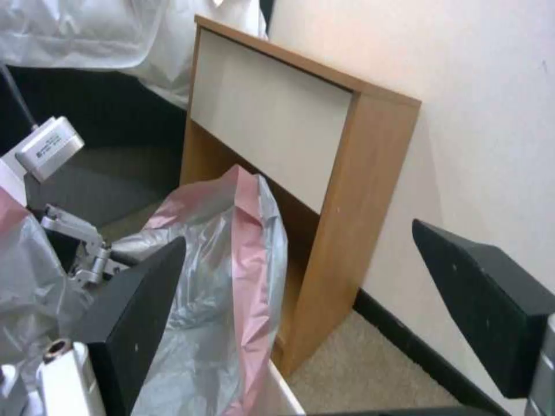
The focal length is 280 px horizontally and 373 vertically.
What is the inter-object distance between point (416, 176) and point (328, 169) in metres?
0.329

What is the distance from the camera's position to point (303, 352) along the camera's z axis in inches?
22.88

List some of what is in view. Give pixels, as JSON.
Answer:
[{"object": "garbage bag", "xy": [231, 271]}]

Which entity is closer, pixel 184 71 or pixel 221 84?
pixel 221 84

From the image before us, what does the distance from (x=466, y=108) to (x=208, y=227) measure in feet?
1.875

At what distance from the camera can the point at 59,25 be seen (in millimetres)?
432

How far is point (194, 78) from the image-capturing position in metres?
0.604

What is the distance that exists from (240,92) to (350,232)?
28.5cm

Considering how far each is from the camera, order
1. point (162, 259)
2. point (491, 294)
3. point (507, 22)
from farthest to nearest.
1. point (507, 22)
2. point (162, 259)
3. point (491, 294)

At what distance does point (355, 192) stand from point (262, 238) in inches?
12.17

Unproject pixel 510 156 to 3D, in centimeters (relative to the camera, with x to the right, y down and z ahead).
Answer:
(45.0, -7.8, 53.8)

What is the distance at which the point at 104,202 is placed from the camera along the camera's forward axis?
0.698m

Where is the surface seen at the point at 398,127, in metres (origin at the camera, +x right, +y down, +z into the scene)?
(0.237, -0.122, 0.551)

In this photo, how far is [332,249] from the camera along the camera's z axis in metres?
0.505

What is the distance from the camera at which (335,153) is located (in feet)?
1.363

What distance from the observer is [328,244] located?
0.479 m

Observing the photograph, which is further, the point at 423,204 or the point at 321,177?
the point at 423,204

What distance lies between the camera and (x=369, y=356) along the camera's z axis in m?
0.673
